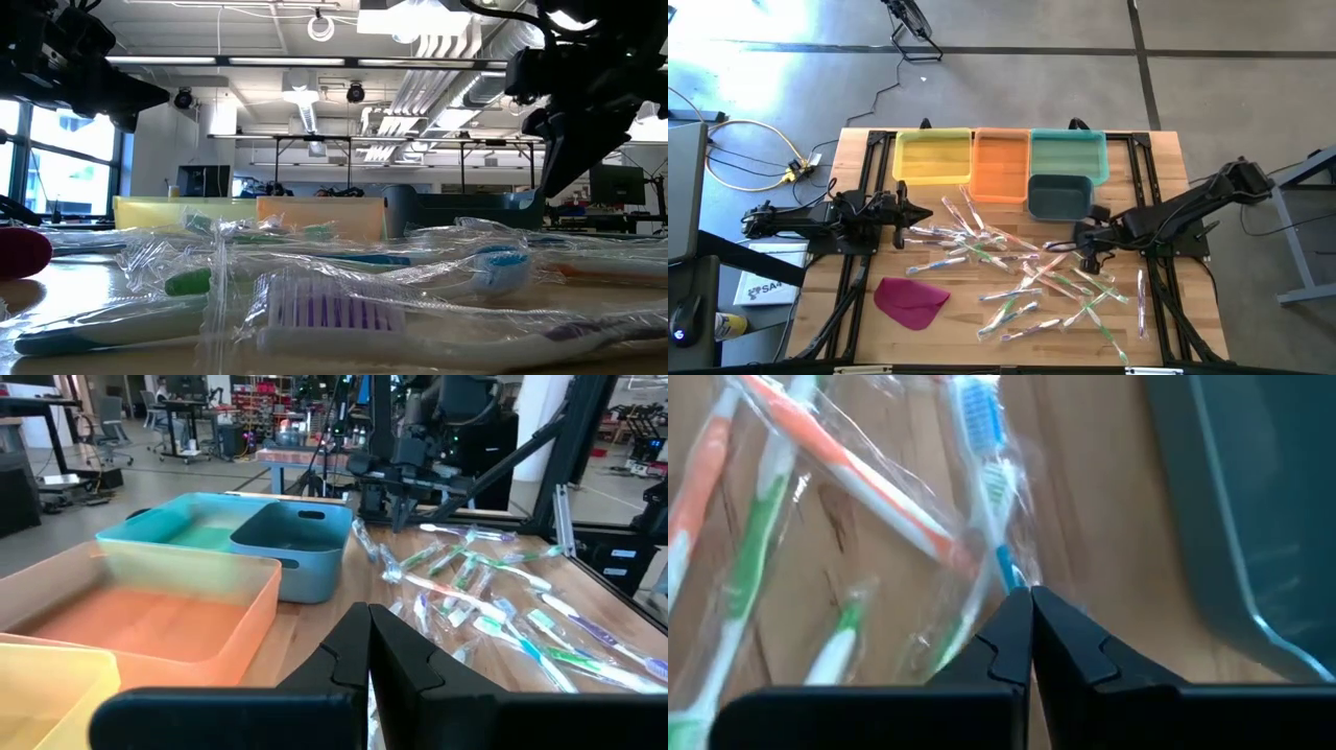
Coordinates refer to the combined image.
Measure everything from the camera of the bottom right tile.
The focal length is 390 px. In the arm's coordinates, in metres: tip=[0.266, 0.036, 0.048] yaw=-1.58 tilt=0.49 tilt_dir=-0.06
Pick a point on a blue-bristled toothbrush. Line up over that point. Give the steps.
Blue-bristled toothbrush: at (981, 449)
Going straight down, the gripper lands at: (1019, 593)
Gap right in the picture: about -0.017 m
Gap up in the picture: about 0.059 m
Picture right, in the arm's axes = (cos(yaw), sin(yaw)) = (cos(-1.58), sin(-1.58)) = (-0.009, -1.000)
Picture up, in the arm's axes = (-sin(yaw), cos(yaw)) = (1.000, -0.009)
Move = gap right * picture right + gap up * picture up = -0.017 * (-0.009, -1.000) + 0.059 * (1.000, -0.009) = (0.059, 0.016) m
New position = tip + move = (0.266, 0.036) + (0.059, 0.016) = (0.325, 0.052) m
Length of the move = sqrt(0.059^2 + 0.016^2) = 0.061 m
Already lined up (within 0.02 m)? 0.061 >= 0.02, so no
